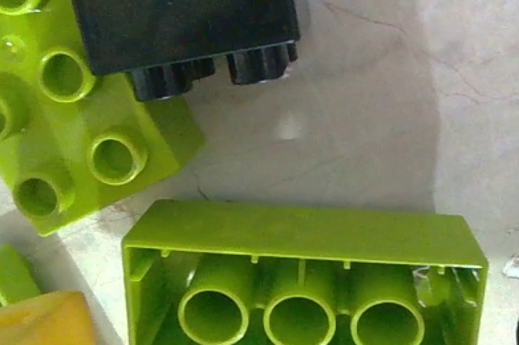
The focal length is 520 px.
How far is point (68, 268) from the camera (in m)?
0.12
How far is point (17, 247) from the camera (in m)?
0.12
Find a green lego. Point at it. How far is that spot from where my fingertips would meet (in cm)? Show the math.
Where the fingertips would meet: at (306, 317), depth: about 9.3 cm
Green lego: at (305, 304), depth: about 10.3 cm
Forward = object depth - fingertip depth = 10.3 - 9.3 = 1.0 cm
Right of the fingertips: about 0.0 cm
Down from the fingertips: about 0.1 cm
Total distance = sqrt(forward^2 + right^2 + down^2) = sqrt(1.0^2 + 0.0^2 + 0.1^2) = 1.0 cm
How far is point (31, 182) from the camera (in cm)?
9.2
